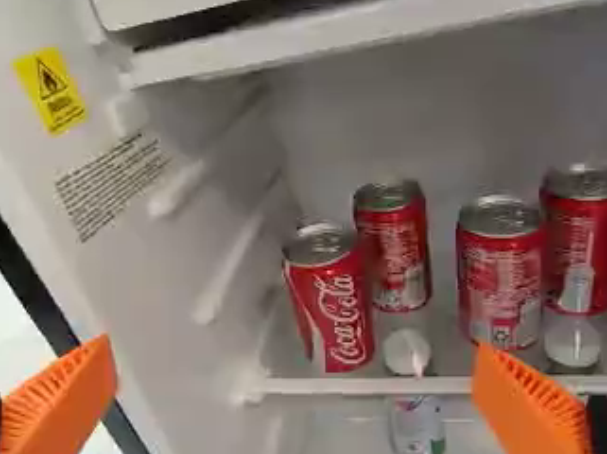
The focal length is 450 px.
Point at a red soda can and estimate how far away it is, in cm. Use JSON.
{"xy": [388, 209], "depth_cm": 34.0}
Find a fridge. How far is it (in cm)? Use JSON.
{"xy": [182, 10], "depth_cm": 20.6}
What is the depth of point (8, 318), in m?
1.244
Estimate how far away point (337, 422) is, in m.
0.511
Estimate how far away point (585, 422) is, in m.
0.122
